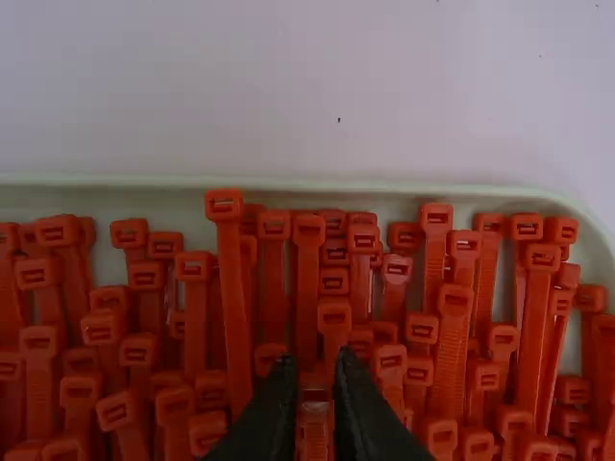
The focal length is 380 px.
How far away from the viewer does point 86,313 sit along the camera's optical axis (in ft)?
0.341

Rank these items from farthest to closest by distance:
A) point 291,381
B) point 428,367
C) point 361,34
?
point 361,34 → point 428,367 → point 291,381

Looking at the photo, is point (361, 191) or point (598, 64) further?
point (598, 64)

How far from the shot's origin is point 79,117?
11.4 centimetres

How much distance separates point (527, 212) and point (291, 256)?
3.02 inches

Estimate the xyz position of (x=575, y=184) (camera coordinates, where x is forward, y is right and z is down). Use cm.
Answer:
(13.4, 9.4, -1.8)

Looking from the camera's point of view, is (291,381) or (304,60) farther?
(304,60)

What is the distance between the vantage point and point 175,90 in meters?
0.118

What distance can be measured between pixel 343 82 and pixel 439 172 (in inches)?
1.75

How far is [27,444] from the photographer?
95 millimetres

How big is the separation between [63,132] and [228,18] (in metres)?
0.063

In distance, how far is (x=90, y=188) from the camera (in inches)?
4.13

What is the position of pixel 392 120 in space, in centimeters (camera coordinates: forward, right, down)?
(12.7, 2.6, -3.8)

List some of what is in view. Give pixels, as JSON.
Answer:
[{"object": "cable tie", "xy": [315, 429]}]

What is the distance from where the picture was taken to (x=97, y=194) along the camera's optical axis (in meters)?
0.106

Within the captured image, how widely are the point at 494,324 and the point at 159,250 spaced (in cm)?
10.4

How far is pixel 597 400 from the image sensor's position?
0.119m

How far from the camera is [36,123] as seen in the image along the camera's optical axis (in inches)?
4.42
